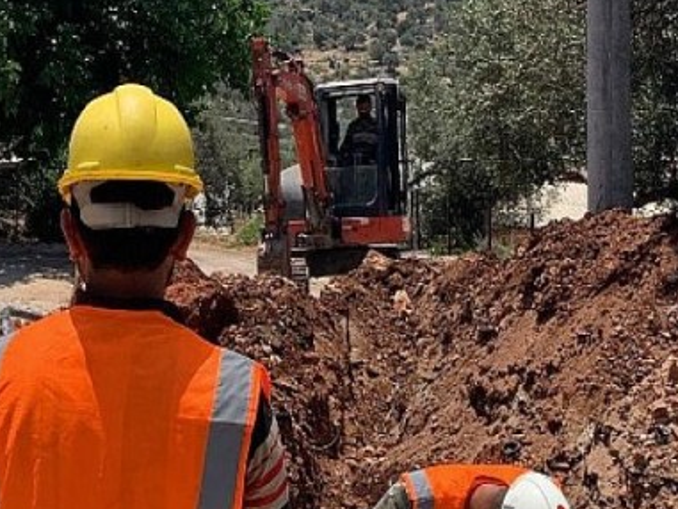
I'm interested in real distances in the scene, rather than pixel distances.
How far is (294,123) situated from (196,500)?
1330 centimetres

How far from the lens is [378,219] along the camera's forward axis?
16.6 meters

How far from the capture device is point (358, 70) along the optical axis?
55337 millimetres

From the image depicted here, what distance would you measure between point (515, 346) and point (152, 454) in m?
8.28

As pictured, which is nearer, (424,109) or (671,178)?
(671,178)

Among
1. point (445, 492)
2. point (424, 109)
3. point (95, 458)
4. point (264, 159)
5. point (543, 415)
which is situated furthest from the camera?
point (424, 109)

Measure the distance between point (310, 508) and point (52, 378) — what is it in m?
5.67

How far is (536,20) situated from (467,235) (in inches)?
328

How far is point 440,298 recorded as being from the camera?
13143 millimetres

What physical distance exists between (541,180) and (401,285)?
3.51m

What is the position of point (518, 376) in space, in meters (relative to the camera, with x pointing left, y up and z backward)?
(-1.33, -0.90, -9.59)

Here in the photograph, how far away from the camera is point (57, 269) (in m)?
18.0

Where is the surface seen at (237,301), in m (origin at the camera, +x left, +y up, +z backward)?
(0.88, -0.41, -11.19)

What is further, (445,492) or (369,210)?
(369,210)

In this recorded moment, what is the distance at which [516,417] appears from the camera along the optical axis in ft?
29.8

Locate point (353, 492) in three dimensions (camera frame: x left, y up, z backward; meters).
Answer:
(-0.09, -1.58, -8.58)

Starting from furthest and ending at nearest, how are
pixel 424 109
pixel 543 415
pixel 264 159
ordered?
pixel 424 109, pixel 264 159, pixel 543 415

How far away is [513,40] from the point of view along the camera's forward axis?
54.8ft

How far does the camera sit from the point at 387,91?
16470 millimetres

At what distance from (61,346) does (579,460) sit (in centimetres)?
647

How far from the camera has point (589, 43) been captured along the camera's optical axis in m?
10.7

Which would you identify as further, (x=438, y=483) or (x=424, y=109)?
(x=424, y=109)

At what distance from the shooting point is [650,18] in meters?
13.5
